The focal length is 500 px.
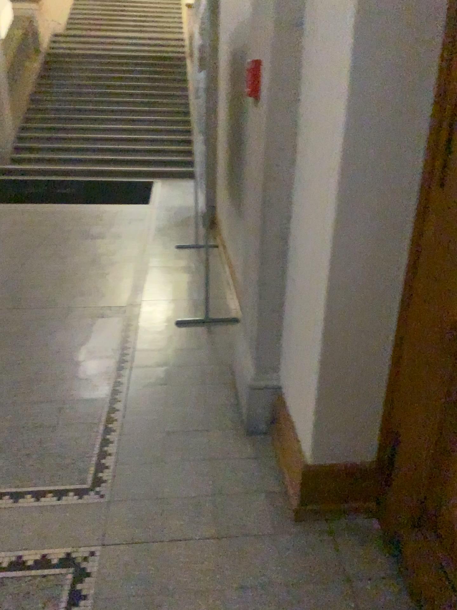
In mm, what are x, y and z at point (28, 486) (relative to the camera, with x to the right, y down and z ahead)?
(-771, 727, 1950)

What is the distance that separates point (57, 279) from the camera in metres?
4.12

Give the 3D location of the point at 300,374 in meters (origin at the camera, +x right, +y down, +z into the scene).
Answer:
(0.27, 0.28, 1.89)

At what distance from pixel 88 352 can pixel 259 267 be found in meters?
1.39

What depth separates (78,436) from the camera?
2254 millimetres

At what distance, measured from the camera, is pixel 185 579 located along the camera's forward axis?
5.24 feet

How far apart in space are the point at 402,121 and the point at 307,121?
399mm

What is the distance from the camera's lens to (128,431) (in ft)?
7.53

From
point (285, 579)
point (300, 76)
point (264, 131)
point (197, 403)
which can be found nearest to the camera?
point (285, 579)

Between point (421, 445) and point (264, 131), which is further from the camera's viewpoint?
point (264, 131)

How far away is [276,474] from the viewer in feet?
6.70

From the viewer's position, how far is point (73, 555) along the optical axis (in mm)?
1670

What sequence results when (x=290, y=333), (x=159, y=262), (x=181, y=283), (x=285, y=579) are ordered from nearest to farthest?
(x=285, y=579) < (x=290, y=333) < (x=181, y=283) < (x=159, y=262)

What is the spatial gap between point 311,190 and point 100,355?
1.77 m

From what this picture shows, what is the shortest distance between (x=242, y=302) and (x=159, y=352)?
0.95 meters

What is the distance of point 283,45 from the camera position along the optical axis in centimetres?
173

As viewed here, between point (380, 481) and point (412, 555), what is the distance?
301 mm

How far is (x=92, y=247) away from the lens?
494 cm

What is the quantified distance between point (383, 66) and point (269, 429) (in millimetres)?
1544

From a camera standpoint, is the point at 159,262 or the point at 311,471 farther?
the point at 159,262

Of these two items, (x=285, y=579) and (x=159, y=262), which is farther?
(x=159, y=262)

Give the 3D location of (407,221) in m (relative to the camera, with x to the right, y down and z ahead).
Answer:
(0.53, -0.23, 1.49)

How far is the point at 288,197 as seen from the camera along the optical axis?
1945 mm
